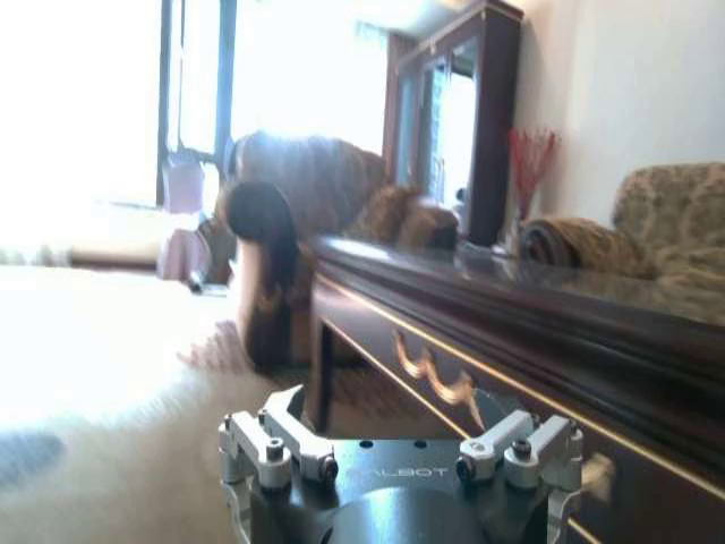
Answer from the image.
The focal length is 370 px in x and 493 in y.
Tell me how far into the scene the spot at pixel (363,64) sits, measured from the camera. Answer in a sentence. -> The camera sees the spot at pixel (363,64) at a depth of 3822 millimeters.
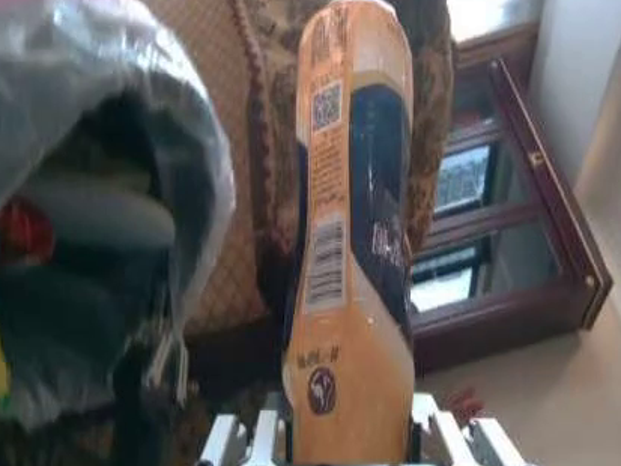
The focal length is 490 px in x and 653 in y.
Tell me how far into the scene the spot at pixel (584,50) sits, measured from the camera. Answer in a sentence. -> The camera sees the spot at pixel (584,50) at a depth of 2846 millimeters.
